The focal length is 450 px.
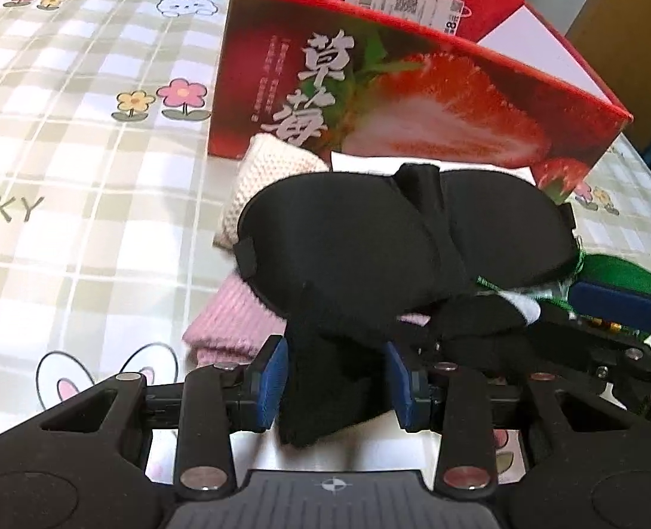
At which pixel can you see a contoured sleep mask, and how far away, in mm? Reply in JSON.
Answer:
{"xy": [403, 230], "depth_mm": 248}

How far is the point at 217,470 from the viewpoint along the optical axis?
2.53 inches

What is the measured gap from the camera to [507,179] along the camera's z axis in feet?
0.96

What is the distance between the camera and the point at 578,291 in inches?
7.86

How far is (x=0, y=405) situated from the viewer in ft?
0.55

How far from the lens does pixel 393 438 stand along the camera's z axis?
0.22m

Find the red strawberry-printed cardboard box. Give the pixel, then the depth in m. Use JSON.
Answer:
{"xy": [403, 94], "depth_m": 0.264}

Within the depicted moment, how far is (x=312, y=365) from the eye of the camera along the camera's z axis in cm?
18.4

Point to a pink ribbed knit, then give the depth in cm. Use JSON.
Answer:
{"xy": [229, 315], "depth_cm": 20.4}

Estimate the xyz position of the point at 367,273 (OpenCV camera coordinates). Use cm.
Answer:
(2.1, 0.5, 22.5)

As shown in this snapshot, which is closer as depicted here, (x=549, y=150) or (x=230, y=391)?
(x=230, y=391)

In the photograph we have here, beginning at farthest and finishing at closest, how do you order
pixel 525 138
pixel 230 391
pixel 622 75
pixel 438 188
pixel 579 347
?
pixel 622 75, pixel 525 138, pixel 438 188, pixel 579 347, pixel 230 391

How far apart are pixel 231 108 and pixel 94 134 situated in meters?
0.11

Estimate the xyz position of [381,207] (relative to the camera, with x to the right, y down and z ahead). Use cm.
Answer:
(3.2, -3.2, 25.2)

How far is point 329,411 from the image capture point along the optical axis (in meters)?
0.18

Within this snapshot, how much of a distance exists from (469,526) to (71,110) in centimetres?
35.2

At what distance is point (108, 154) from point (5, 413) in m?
0.18

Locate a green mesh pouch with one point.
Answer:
(624,270)

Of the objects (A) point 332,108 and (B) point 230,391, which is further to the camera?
(A) point 332,108

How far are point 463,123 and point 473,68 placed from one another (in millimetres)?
44

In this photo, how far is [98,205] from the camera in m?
0.25
